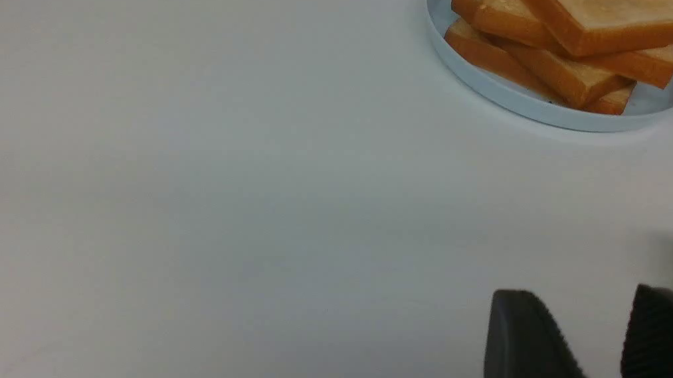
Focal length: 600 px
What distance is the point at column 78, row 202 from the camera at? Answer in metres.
0.267 metres.
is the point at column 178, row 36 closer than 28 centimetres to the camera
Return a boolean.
False
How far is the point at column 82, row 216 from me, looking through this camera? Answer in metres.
0.262 metres.
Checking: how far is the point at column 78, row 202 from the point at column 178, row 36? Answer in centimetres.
13.5 centimetres.
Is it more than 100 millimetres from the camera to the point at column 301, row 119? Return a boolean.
True
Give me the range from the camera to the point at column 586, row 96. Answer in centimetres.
33.0 centimetres.
